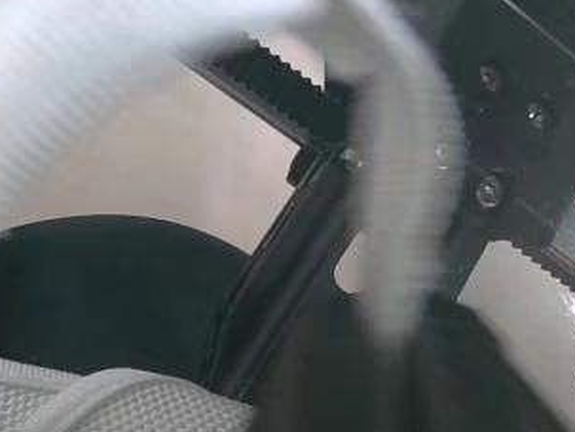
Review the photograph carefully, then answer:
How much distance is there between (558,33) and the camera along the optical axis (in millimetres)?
105

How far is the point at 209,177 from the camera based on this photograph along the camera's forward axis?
0.203 metres

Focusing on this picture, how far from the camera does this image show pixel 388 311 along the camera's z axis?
0.078 m

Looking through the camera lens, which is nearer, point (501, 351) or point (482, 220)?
point (501, 351)

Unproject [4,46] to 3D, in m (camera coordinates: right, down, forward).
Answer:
(-0.028, -0.017, 0.078)

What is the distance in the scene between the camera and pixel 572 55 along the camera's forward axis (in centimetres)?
10.7

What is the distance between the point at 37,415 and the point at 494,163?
0.071 m

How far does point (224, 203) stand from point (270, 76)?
0.093 meters

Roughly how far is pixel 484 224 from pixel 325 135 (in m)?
0.028

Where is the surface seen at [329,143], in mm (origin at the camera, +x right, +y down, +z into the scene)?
(7, -11, 118)

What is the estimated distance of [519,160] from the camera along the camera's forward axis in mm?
111

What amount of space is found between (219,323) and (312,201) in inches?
1.05

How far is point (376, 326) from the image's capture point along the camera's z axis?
0.256 feet

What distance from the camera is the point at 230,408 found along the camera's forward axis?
0.093 metres

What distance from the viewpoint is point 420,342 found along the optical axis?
0.074 meters
